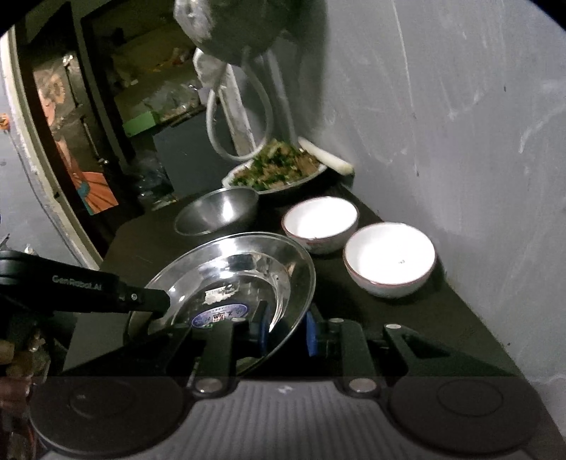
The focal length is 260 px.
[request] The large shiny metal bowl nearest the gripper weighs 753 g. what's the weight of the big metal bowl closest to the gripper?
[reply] It weighs 753 g.
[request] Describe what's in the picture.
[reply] A black gripper is in front of a dark table holding shiny metal bowls, two white bowls and a dish of chopped green and brown food, next to a grey wall.
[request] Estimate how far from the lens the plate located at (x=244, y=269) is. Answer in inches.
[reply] Roughly 8.1in.
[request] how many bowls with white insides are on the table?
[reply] There are two bowls with white insides.
